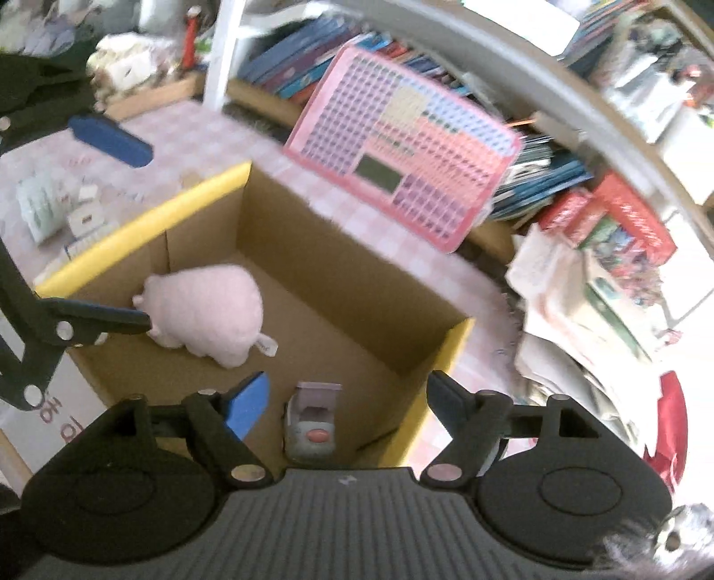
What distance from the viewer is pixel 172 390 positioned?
24.8 centimetres

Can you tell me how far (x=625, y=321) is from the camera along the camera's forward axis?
338mm

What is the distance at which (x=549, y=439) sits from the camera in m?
0.060

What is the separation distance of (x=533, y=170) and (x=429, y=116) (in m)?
0.185

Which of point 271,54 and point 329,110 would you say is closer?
point 329,110

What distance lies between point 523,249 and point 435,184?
15.8 centimetres

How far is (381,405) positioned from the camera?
1.017 feet

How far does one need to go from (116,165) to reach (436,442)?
1.831ft

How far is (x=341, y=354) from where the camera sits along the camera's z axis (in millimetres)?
331

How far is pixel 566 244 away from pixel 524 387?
0.863 feet

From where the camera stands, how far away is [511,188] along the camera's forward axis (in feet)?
1.557

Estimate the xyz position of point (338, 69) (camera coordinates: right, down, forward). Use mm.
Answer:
(-10, -351, 426)

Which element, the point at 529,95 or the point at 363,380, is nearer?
the point at 363,380

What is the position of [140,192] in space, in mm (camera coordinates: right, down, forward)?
(-273, -140, 367)

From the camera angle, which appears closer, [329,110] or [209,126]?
[329,110]

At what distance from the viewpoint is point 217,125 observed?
0.503m

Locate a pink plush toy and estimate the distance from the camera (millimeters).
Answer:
(210, 307), 238 millimeters

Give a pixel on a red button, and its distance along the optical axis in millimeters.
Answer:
(320, 437), 234 millimeters

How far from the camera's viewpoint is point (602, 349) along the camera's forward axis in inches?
12.64
